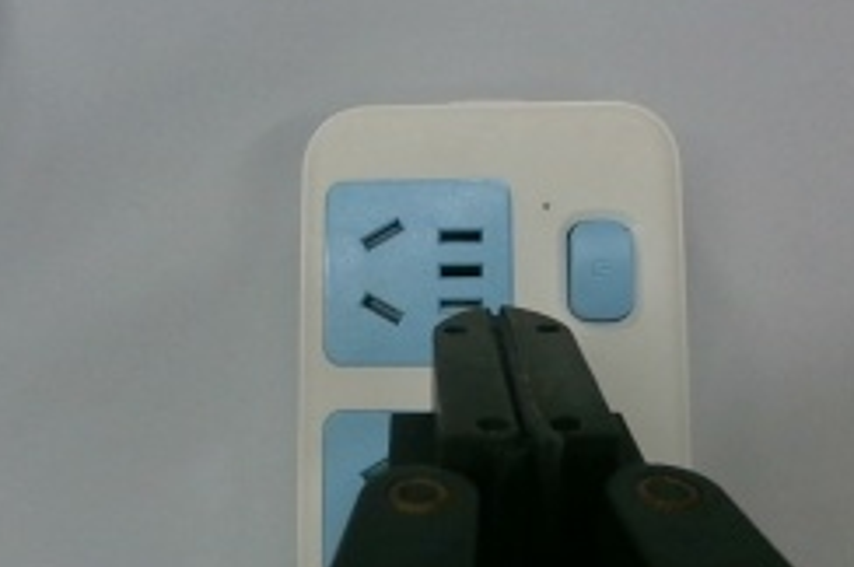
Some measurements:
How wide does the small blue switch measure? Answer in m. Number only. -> 0.012
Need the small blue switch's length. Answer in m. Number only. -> 0.018
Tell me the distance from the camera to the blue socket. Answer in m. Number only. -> 0.139
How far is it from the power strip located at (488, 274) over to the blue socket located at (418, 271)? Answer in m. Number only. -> 0.013
